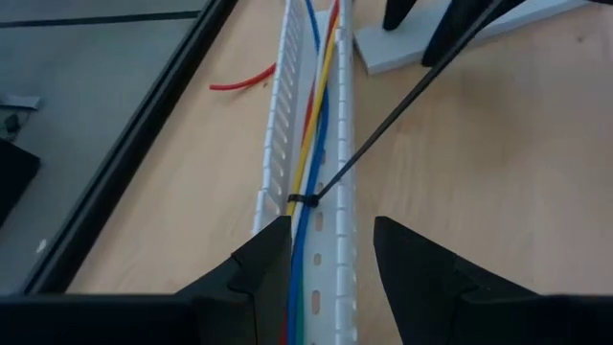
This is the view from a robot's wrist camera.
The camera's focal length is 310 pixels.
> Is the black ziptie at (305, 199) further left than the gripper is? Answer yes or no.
yes
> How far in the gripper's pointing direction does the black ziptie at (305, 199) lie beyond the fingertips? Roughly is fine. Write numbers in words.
ten centimetres
